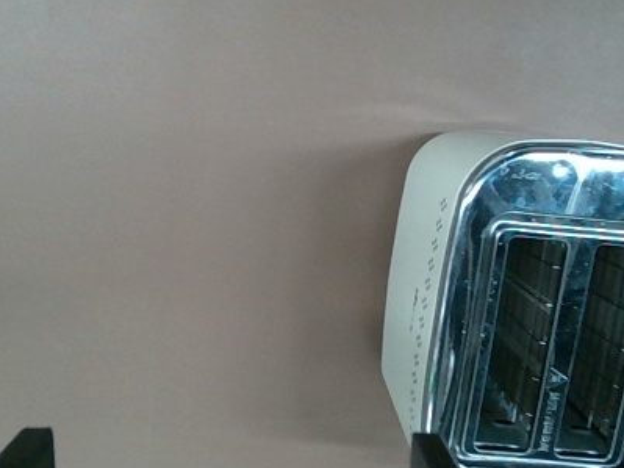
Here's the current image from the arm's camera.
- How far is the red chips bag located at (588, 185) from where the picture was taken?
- There isn't a red chips bag in this view.
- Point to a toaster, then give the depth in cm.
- (548, 324), 37.8 cm
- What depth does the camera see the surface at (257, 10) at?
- 49.7 cm.
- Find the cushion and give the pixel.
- I can't answer that: there isn't a cushion in the photo.
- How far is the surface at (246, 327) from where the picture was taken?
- 55.4 cm.
